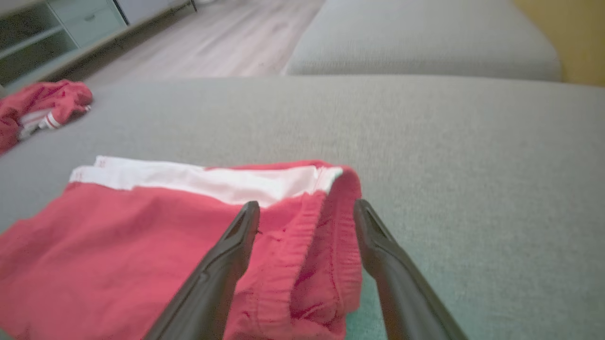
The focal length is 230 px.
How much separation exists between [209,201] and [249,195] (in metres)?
0.032

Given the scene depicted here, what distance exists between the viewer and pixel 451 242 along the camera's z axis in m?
0.160

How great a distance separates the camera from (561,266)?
14.2cm

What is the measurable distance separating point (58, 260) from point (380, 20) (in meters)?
0.663

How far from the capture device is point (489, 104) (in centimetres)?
25.4

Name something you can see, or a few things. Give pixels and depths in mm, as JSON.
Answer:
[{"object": "garment", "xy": [118, 246], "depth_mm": 184}]

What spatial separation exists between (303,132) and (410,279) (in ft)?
0.672

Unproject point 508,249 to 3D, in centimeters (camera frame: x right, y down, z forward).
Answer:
(13.9, 4.1, 15.2)

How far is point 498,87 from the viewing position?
281mm

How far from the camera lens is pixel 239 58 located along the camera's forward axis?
143.9cm

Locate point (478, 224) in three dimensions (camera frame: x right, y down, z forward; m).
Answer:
(0.127, 0.026, 0.165)

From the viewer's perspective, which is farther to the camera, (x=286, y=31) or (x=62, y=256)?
(x=286, y=31)

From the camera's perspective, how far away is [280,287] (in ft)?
0.338

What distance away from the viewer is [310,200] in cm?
13.3

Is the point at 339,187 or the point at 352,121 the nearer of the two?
the point at 339,187

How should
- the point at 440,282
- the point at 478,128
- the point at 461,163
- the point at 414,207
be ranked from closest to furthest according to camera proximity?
1. the point at 440,282
2. the point at 414,207
3. the point at 461,163
4. the point at 478,128

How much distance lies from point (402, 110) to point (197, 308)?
0.884 ft

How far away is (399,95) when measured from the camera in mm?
282
